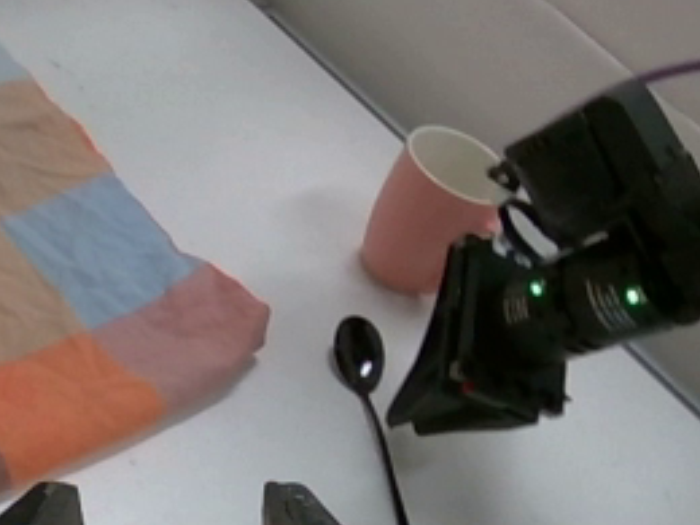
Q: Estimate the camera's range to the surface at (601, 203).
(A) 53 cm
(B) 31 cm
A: (A) 53 cm
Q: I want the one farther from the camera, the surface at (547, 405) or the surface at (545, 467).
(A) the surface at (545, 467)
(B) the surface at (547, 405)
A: (A) the surface at (545, 467)
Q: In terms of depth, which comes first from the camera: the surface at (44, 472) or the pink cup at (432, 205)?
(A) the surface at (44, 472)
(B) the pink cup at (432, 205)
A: (A) the surface at (44, 472)
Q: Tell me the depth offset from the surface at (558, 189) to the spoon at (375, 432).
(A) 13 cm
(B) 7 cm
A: (A) 13 cm
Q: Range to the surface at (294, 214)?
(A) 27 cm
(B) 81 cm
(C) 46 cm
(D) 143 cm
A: (B) 81 cm
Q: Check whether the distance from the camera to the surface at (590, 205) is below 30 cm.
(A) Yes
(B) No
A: (B) No
